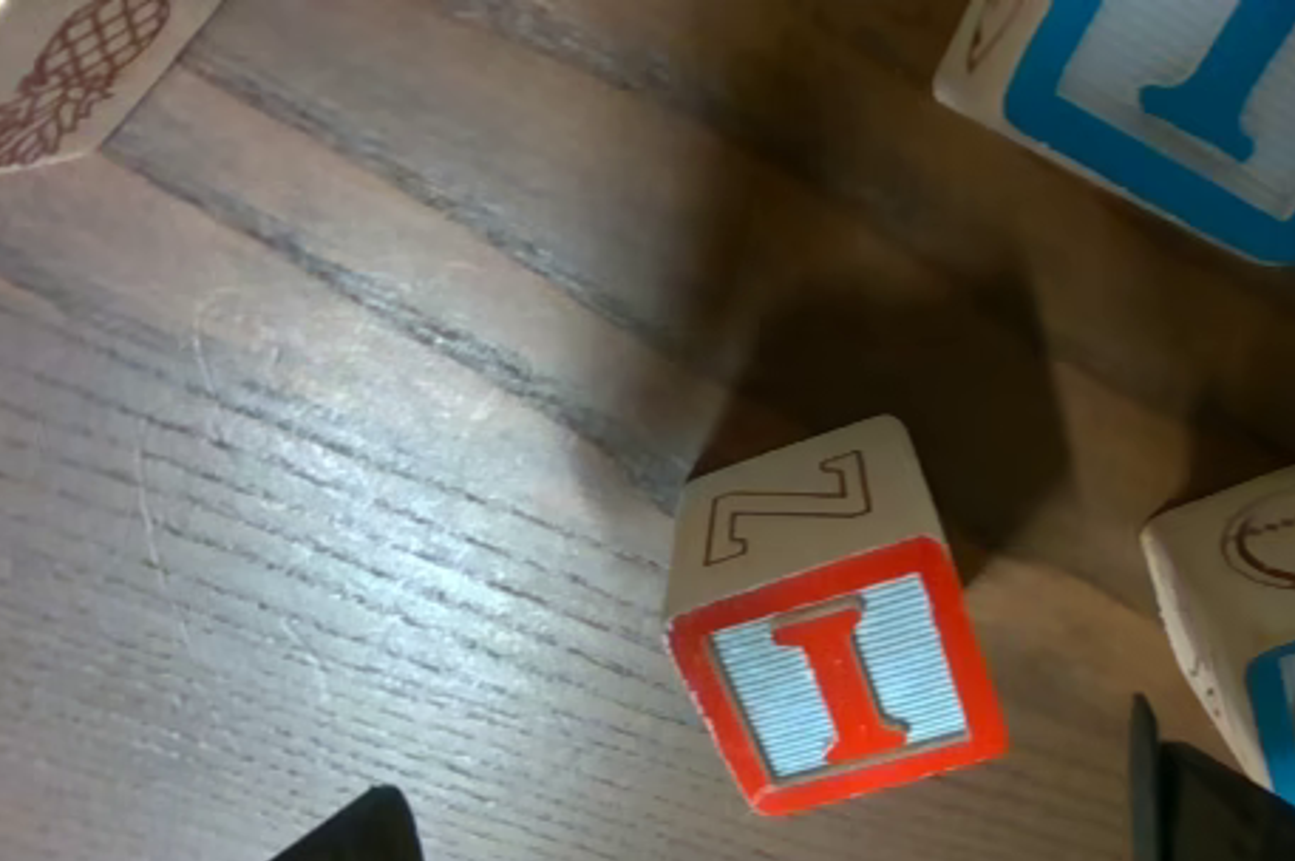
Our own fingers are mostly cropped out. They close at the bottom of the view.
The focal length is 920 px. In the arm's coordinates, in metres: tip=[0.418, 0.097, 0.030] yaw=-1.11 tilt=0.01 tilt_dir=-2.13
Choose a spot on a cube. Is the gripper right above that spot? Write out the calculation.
Cube: pixel (820, 635)
Going straight down, the gripper lands at: (748, 786)
Gap right in the image ≈ 0.008 m
Gap up in the image ≈ 0.021 m
Image right, in the arm's axes = (cos(yaw), sin(yaw)) = (cos(-1.11), sin(-1.11)) = (0.445, -0.896)
Image up, in the arm's axes = (-sin(yaw), cos(yaw)) = (0.896, 0.445)
Move = gap right * image right + gap up * image up = 0.008 * (0.445, -0.896) + 0.021 * (0.896, 0.445) = (0.022, 0.002) m
Target = tip + move = (0.418, 0.097) + (0.022, 0.002) = (0.440, 0.099) m
Length of the move = sqrt(0.022^2 + 0.002^2) = 0.022 m
Lined up (within 0.02 m)? 0.022 >= 0.02, so no
